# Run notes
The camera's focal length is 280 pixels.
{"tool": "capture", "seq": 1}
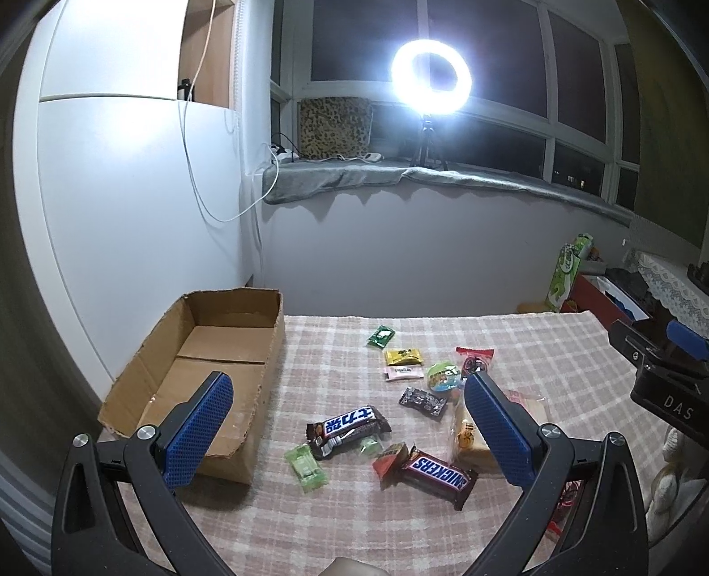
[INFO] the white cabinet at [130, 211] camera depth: 28.9 cm.
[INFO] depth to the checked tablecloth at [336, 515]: 17.1 cm.
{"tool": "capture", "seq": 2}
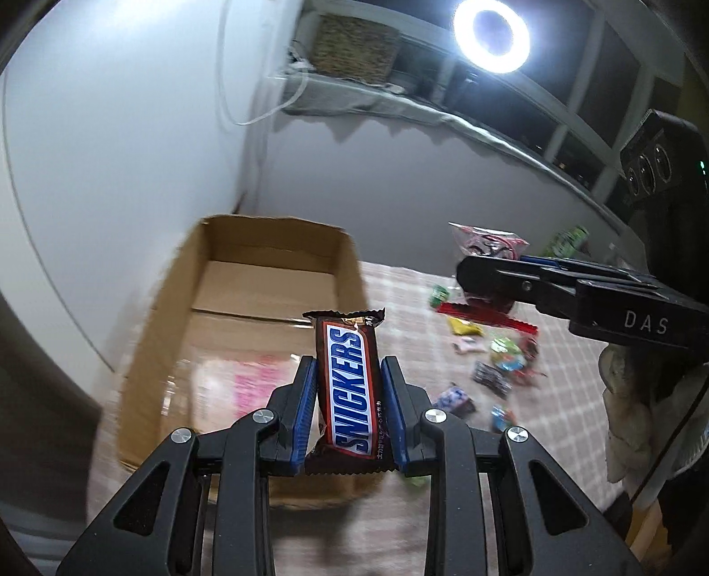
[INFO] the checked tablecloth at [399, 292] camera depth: 34.2 cm.
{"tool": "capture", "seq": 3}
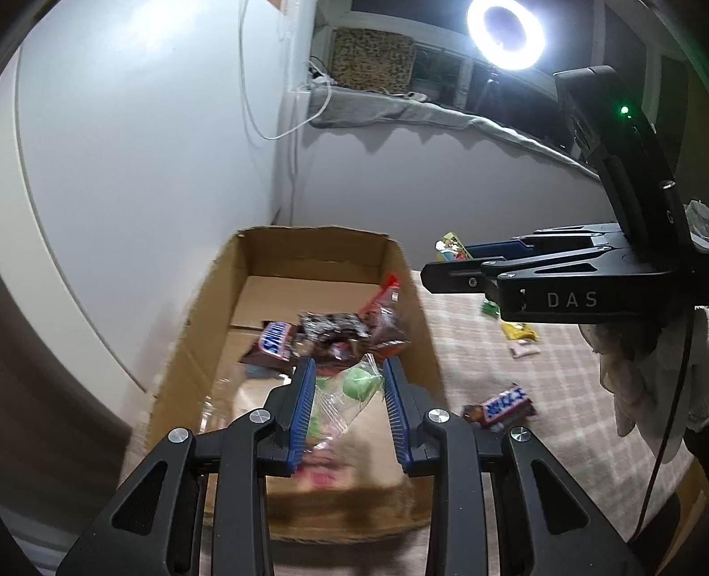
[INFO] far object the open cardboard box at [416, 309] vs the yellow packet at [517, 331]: The yellow packet.
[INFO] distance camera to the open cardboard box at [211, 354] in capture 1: 33.6 cm.
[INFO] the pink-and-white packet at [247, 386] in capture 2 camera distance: 16.7 cm.
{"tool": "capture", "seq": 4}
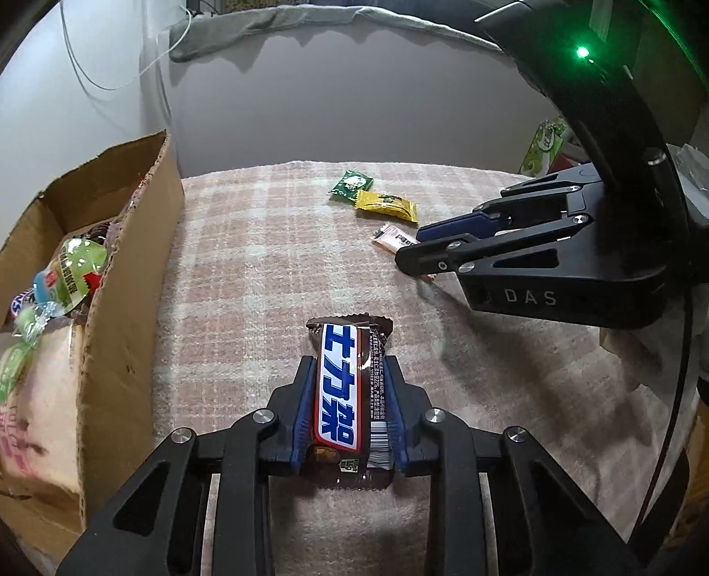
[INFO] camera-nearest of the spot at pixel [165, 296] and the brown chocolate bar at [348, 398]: The brown chocolate bar at [348, 398].
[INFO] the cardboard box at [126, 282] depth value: 8.7 cm.
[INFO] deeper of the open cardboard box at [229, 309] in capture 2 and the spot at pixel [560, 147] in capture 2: The spot at pixel [560, 147] in capture 2.
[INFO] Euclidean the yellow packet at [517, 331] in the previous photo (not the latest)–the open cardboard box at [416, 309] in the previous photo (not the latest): 15.9 cm.
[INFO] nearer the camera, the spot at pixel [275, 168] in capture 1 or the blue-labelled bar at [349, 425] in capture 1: The blue-labelled bar at [349, 425] in capture 1.
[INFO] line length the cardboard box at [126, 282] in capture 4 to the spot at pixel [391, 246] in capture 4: 15.0 cm.
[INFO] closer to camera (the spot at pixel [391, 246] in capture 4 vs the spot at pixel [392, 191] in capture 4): The spot at pixel [391, 246] in capture 4.
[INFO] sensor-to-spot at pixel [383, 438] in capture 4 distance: 9.3 cm.
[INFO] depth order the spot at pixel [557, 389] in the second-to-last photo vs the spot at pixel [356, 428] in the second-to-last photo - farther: The spot at pixel [557, 389] in the second-to-last photo.
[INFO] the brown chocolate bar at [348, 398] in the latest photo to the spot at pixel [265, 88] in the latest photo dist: 63.1 cm.
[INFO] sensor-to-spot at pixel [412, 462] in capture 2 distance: 6.6 cm.
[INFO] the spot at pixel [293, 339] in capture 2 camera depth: 25.3 cm.
